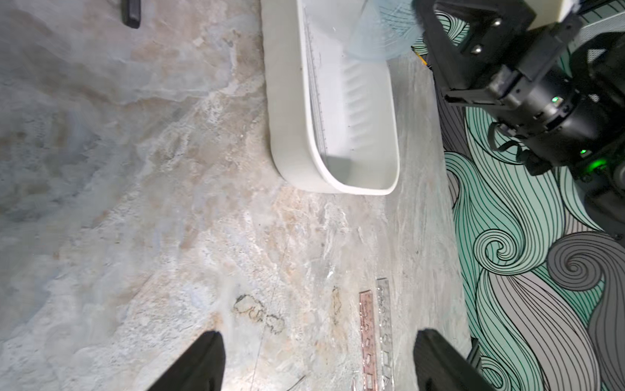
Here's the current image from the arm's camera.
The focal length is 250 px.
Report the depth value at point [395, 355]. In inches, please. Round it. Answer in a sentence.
Point [395, 355] is at a depth of 15 inches.
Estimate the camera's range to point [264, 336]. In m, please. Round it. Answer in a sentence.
From the lens, point [264, 336] is about 0.22 meters away.
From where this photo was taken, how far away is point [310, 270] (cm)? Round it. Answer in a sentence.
The distance from the camera to point [310, 270] is 27 centimeters.
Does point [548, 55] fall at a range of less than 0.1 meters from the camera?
No.
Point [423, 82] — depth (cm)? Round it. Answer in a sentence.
Seen from the camera, point [423, 82] lies at a depth of 65 centimeters.
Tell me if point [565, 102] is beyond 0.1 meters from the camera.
Yes.
